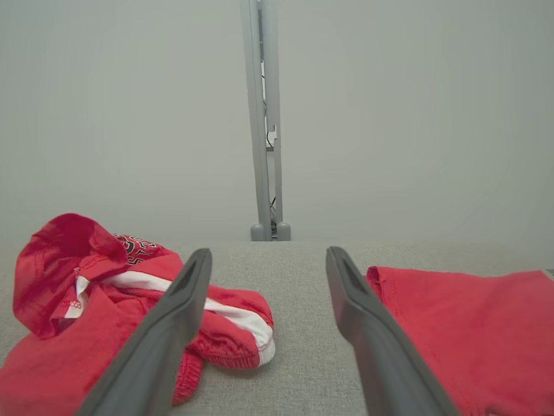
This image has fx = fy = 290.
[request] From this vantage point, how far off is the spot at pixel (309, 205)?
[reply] Around 31.6 inches
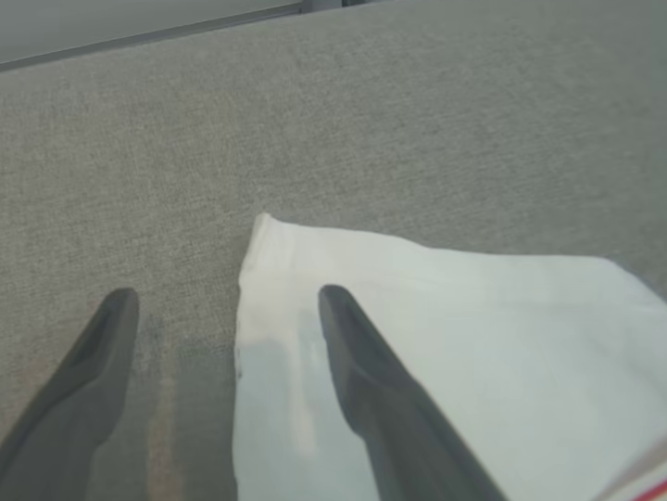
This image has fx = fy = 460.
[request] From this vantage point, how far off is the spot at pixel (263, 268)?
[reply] Around 5.9 inches
